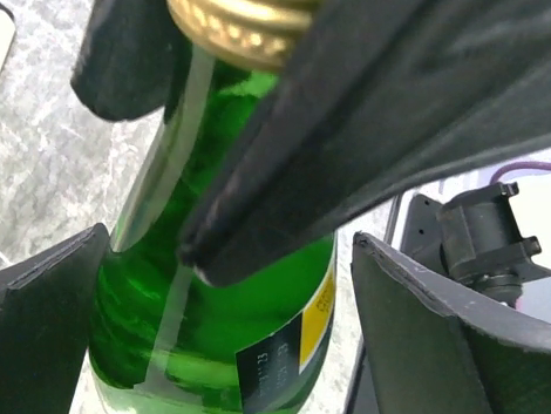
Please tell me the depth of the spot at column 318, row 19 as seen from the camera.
approx. 1.6 in
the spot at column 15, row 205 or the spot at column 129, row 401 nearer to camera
the spot at column 129, row 401
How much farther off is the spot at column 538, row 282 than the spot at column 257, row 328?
approx. 18.0 in
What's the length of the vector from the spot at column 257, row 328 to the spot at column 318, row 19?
approx. 2.3 in
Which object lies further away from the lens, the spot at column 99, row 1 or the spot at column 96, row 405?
the spot at column 96, row 405
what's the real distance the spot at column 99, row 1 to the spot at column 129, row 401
approx. 3.4 in
